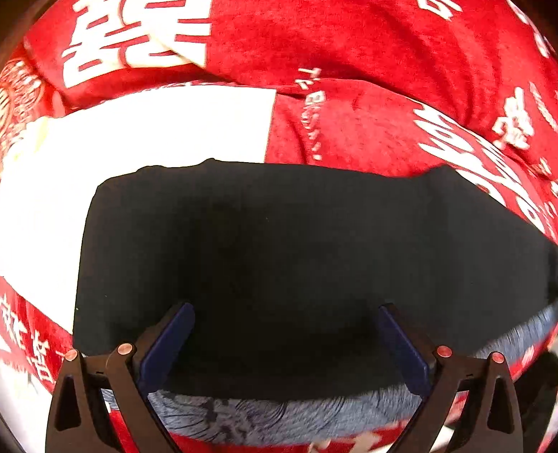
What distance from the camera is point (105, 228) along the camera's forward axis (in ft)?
0.371

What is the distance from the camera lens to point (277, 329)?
0.109 m

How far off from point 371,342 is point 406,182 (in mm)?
135

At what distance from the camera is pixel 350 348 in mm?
109

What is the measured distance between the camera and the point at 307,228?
0.464ft

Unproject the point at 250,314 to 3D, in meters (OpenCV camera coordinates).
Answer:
(-0.015, 0.047, 0.110)

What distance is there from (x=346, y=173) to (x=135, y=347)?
0.174 metres

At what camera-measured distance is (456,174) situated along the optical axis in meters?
0.166

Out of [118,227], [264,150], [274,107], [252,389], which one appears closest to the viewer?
[252,389]

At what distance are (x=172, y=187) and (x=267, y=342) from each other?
111 mm

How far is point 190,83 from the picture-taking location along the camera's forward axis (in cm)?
30.4

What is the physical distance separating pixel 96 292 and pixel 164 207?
7.1 cm

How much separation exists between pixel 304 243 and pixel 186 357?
9.7 cm

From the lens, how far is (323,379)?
0.326 feet

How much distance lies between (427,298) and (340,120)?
0.831 ft

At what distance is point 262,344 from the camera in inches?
4.12

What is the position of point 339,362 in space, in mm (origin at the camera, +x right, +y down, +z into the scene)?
(34, 76, 105)

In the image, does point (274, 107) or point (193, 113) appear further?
point (274, 107)

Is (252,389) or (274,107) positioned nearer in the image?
(252,389)

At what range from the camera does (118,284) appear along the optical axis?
10.1cm

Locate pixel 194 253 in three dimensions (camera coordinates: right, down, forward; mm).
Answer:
(-48, 15, 118)

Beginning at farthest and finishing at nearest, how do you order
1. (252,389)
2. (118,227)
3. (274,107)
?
(274,107) → (118,227) → (252,389)

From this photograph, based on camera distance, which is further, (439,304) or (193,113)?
(193,113)
